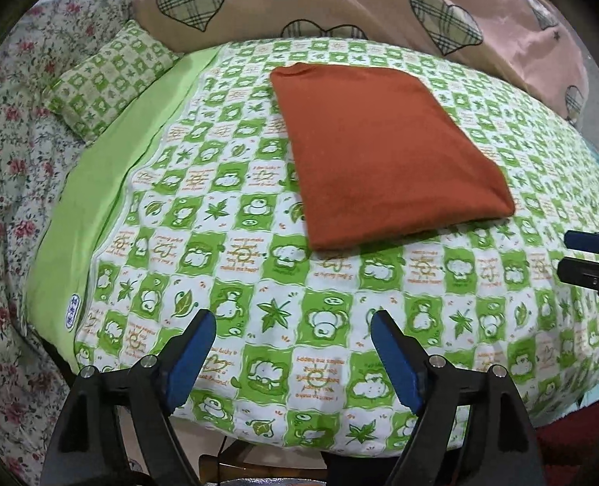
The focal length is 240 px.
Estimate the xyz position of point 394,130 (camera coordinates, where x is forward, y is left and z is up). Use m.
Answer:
(0.256, -0.118, 0.139)

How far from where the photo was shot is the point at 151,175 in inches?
11.03

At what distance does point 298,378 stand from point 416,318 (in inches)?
4.32

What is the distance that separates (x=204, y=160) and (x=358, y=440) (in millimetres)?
354

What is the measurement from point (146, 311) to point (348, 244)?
0.669ft

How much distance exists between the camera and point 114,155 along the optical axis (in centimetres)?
32.5

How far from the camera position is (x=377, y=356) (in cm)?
17.0

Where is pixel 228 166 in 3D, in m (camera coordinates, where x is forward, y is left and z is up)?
(0.280, 0.088, 0.096)

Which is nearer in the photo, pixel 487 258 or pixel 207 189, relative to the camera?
pixel 487 258

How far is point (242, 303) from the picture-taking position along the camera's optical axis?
0.195m

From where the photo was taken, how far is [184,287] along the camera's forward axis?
204 millimetres

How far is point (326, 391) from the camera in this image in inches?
6.27

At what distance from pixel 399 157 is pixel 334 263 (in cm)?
13.8

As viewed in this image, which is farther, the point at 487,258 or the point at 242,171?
the point at 242,171

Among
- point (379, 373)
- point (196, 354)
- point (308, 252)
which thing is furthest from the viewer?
point (308, 252)

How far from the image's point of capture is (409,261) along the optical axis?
205mm

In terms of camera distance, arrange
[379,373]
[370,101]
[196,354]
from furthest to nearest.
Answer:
1. [370,101]
2. [379,373]
3. [196,354]

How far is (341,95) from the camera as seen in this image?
294 mm

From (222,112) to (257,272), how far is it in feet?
0.961

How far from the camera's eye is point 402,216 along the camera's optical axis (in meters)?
0.205

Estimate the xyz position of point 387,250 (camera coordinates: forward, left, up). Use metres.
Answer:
(0.212, -0.082, -0.007)

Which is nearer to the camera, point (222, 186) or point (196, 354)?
point (196, 354)

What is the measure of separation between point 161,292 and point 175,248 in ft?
0.160
